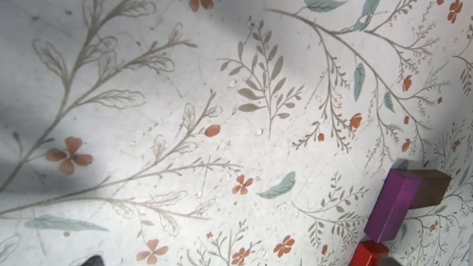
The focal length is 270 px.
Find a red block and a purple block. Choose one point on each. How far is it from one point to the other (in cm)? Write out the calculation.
Red block: pixel (371, 251), depth ~ 23.3 cm
Purple block: pixel (401, 185), depth ~ 21.7 cm
Difference across the image ~ 5.9 cm
Depth difference = 23.3 - 21.7 = 1.6 cm
Distance = sqrt(difference across the image**2 + depth difference**2) = sqrt(5.9**2 + 1.6**2) = 6.1 cm
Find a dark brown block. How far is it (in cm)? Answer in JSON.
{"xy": [436, 182], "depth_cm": 24.4}
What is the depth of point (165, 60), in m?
0.108
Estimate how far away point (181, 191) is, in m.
0.132
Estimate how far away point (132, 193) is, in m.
0.119
